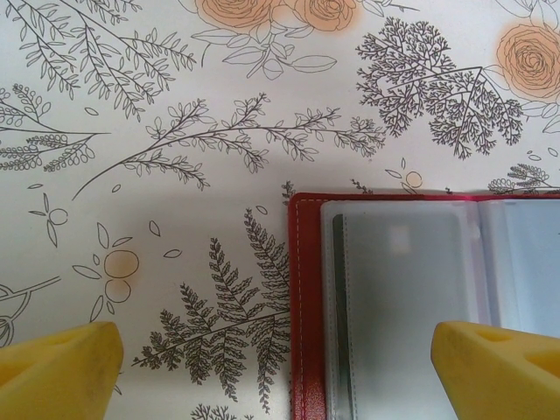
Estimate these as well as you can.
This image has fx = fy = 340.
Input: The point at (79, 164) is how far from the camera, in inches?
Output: It's roughly 5.3 in from the lens.
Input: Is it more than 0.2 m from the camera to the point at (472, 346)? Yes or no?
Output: no
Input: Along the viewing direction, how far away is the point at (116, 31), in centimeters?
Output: Roughly 14.4 cm.
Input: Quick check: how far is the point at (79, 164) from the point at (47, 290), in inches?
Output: It's about 1.9 in.
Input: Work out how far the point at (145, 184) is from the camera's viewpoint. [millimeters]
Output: Approximately 136 mm.
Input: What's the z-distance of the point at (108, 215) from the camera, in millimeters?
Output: Depth: 132 mm.
